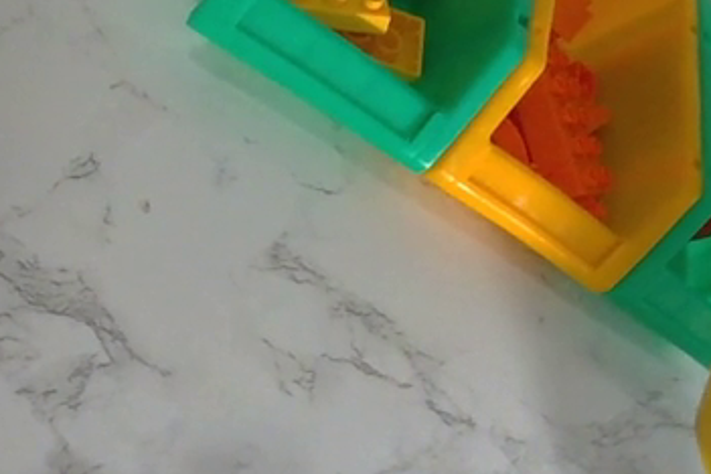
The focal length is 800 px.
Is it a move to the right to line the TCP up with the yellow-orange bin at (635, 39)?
Yes.
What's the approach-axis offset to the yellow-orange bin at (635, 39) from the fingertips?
35.6 cm.
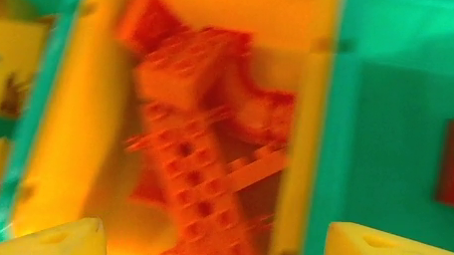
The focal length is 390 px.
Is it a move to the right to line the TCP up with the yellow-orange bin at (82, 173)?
No.
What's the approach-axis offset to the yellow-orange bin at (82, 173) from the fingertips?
9.3 cm.
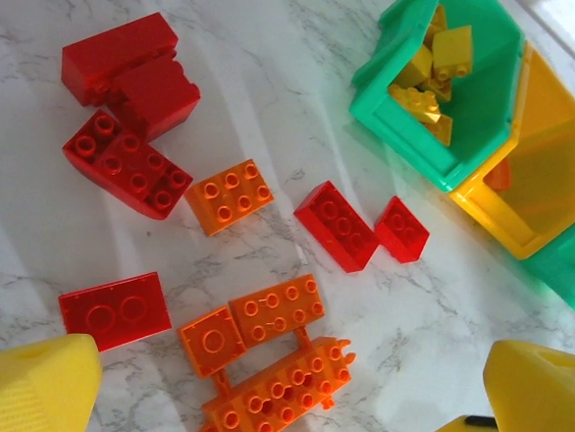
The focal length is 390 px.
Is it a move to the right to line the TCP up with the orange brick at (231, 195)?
No.
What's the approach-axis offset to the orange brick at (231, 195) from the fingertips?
15.3 cm.
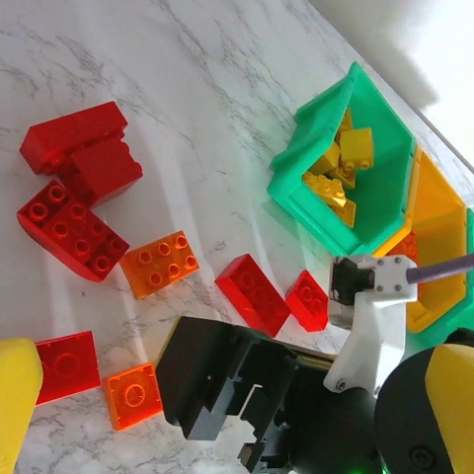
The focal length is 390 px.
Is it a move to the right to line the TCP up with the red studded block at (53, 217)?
No.
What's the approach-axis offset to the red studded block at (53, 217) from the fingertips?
13.5 cm.
